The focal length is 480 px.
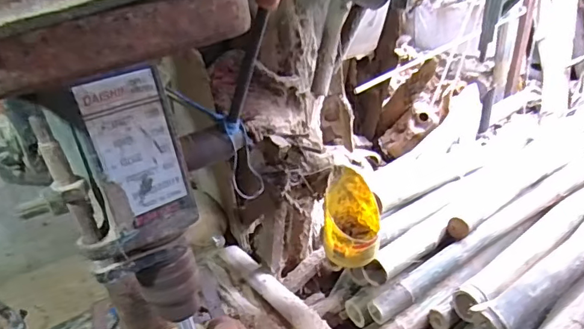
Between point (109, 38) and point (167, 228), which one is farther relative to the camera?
point (167, 228)

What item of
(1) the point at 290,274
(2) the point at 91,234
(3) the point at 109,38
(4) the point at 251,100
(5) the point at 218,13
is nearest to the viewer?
(3) the point at 109,38

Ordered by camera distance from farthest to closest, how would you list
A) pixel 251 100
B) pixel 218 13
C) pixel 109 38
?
pixel 251 100 > pixel 218 13 > pixel 109 38

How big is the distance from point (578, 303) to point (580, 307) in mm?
12

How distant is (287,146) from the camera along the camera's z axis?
0.74m

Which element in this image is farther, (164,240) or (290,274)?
(290,274)

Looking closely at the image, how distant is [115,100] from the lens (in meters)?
0.27

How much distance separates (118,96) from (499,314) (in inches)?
25.93

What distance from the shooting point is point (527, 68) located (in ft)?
6.59

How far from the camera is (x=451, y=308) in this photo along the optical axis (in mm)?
815

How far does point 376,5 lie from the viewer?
80.1cm

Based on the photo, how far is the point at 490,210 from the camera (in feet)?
3.20

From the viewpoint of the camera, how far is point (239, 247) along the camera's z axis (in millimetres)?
1004

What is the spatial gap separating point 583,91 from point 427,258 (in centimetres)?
142.4

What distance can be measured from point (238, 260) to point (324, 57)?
0.43 meters

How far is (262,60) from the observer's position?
0.85 m

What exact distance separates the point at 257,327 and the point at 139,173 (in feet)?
1.79

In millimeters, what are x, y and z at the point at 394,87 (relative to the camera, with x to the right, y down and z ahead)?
(323, -233, 1480)

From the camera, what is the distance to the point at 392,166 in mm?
1398

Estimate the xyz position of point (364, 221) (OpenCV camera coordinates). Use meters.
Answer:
(0.127, 0.100, 0.804)

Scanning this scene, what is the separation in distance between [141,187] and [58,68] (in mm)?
93

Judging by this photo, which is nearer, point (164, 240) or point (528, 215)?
point (164, 240)

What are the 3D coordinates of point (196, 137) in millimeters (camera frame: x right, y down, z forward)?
(-67, -17, 363)
